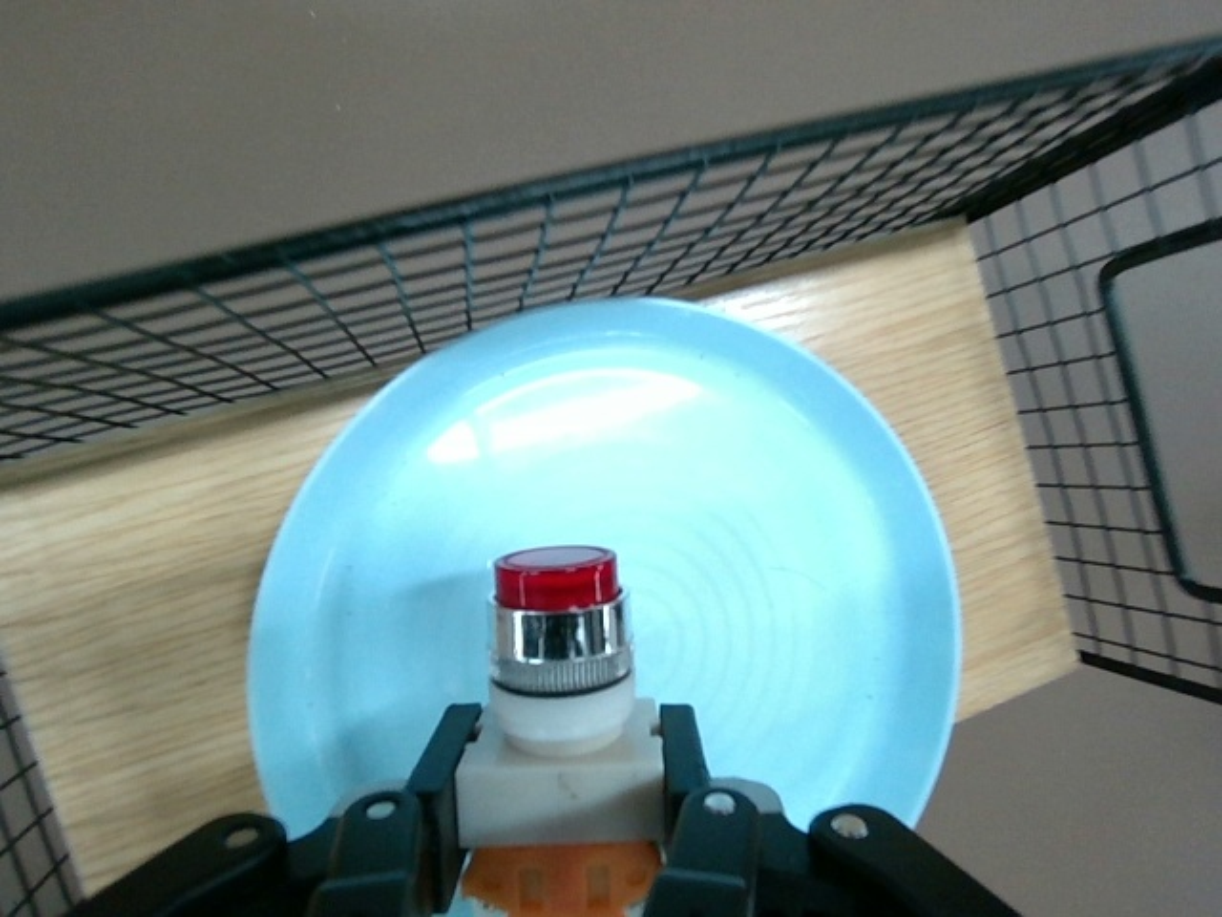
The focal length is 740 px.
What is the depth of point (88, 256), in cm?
33.0
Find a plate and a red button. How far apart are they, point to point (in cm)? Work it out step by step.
Plate: at (659, 430), depth ≈ 24.0 cm
Red button: at (562, 577), depth ≈ 14.2 cm
Offset across the image ≈ 4.1 cm
Depth offset = 24.0 - 14.2 = 9.8 cm
Distance = √(offset across the image² + depth offset²) = √(4.1² + 9.8²) = 10.6 cm
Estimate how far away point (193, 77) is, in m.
0.344
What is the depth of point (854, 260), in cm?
28.0
